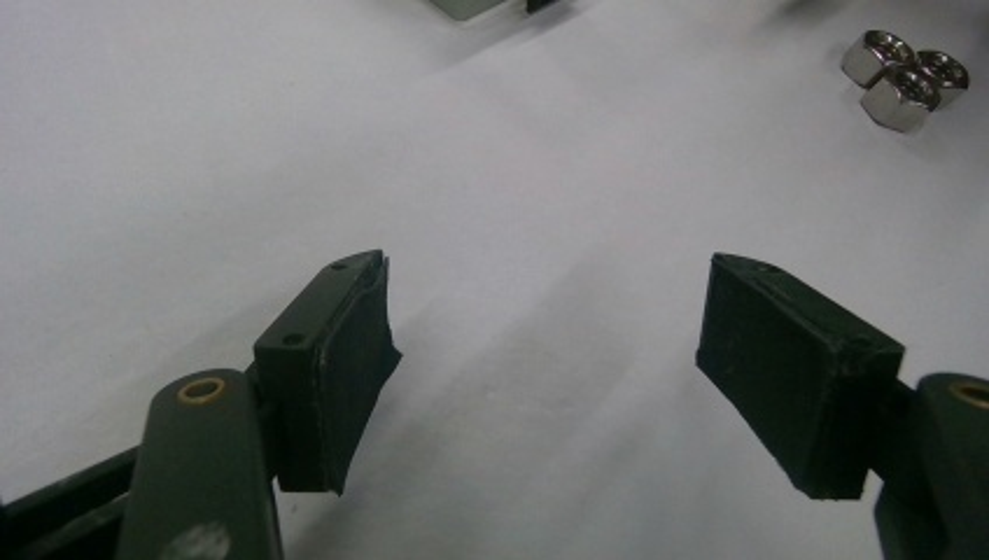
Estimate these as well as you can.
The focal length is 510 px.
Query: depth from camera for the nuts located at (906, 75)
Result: About 0.188m.
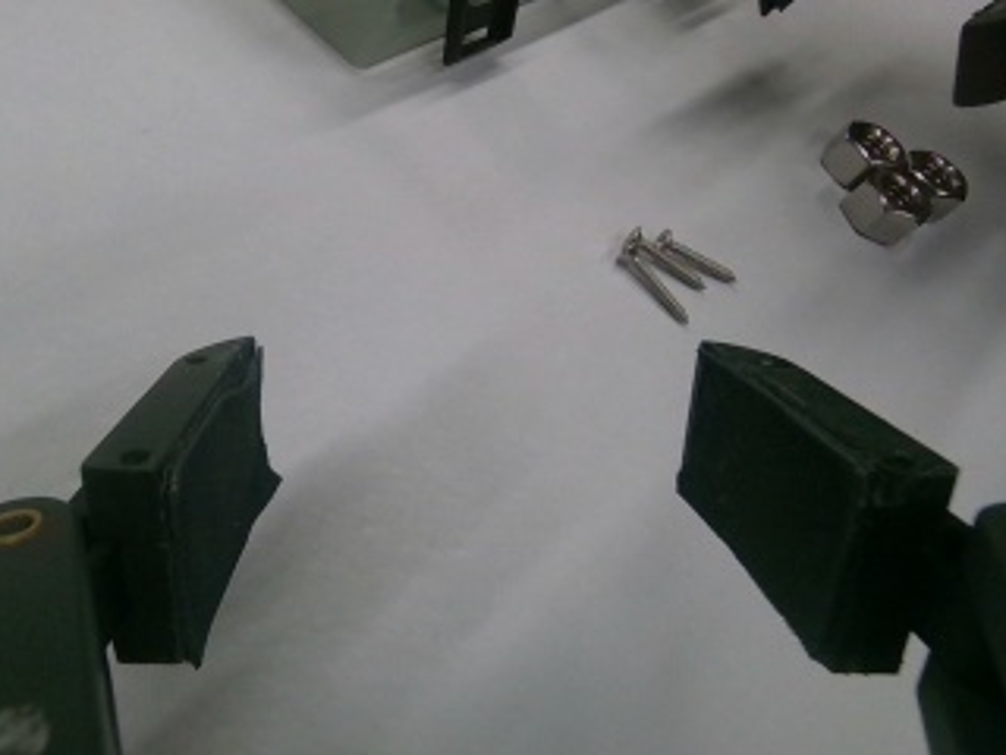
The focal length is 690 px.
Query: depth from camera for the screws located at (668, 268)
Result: About 0.182m.
